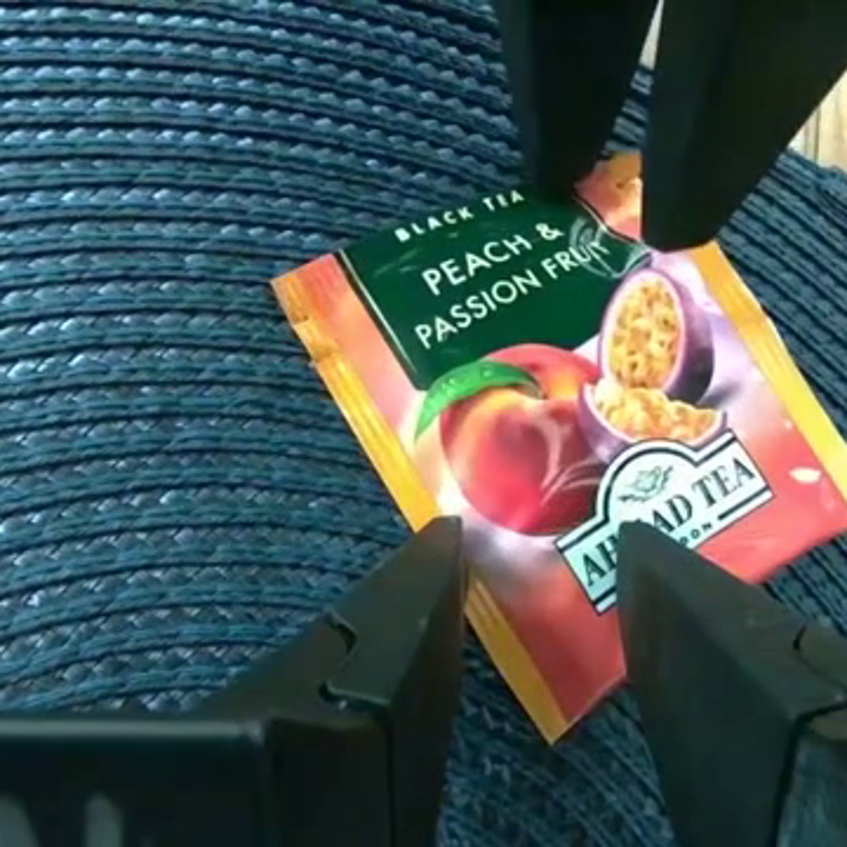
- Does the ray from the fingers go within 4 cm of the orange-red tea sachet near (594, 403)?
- Yep.
